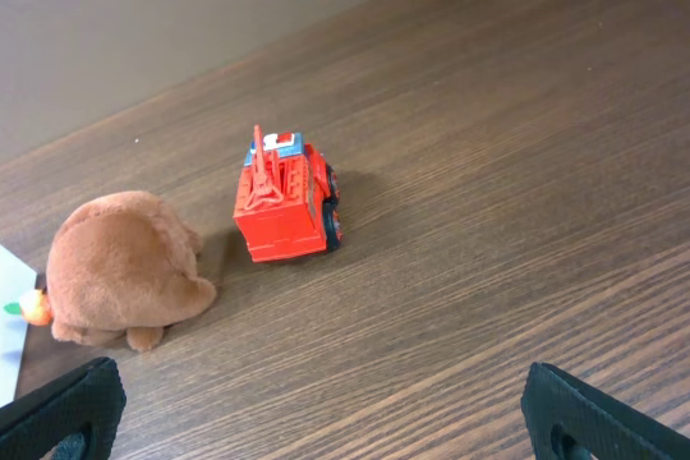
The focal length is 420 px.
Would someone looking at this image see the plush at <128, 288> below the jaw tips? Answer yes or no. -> No
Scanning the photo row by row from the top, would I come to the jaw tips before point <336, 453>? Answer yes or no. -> Yes
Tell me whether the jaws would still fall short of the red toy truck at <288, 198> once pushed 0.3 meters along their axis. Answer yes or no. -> No
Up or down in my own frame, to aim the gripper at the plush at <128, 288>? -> Down
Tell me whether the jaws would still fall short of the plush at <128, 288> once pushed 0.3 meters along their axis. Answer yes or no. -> No
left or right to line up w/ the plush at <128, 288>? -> left
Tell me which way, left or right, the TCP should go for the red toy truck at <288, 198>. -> left
